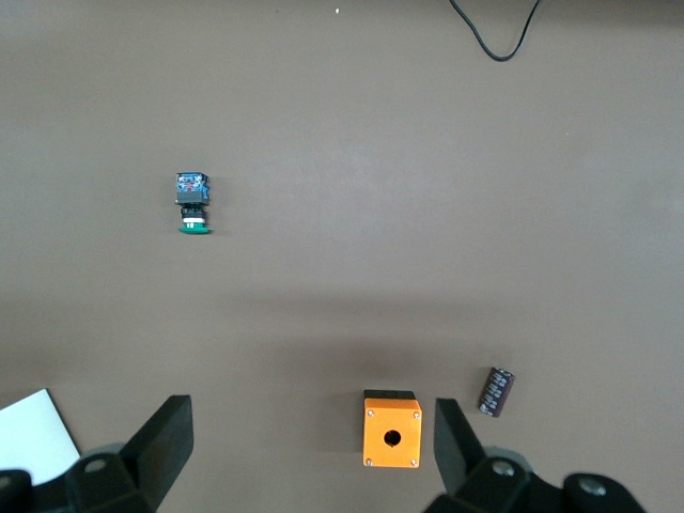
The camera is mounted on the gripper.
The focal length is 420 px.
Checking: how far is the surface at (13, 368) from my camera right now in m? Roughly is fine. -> About 0.59 m
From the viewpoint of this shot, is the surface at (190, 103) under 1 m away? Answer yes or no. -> Yes
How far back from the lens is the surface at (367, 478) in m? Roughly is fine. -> About 0.60 m
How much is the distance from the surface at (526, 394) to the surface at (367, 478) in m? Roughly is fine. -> About 0.26 m
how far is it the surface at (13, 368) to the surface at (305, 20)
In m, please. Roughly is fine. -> About 0.64 m
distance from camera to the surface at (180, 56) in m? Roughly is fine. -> About 0.55 m
